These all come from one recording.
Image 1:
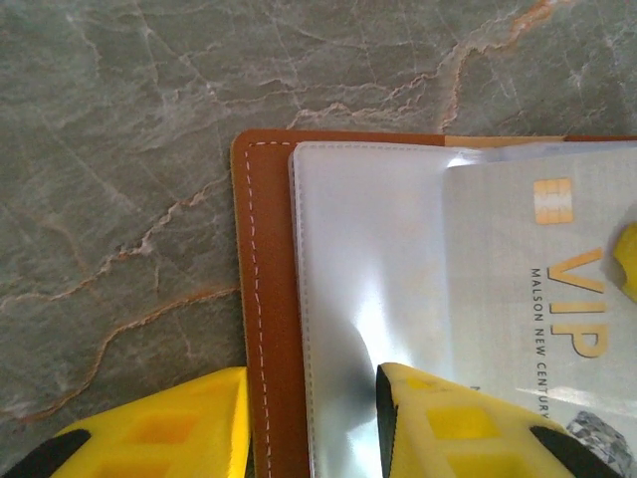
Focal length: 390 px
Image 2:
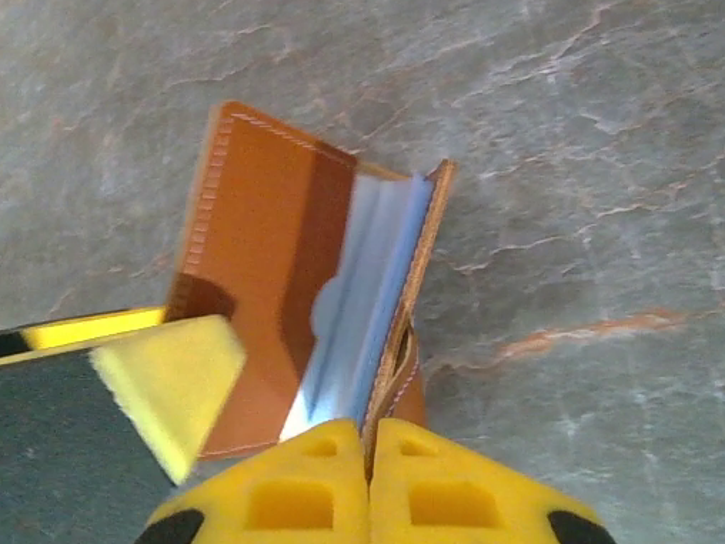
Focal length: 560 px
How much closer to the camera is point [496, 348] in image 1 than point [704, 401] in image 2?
4.0 centimeters
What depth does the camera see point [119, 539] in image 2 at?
Roughly 12.1 centimeters
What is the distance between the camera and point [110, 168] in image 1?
Roughly 8.3 centimeters
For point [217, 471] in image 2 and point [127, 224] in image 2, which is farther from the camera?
Point [127, 224] in image 2
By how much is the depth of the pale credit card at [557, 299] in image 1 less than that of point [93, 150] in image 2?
25.5 centimeters
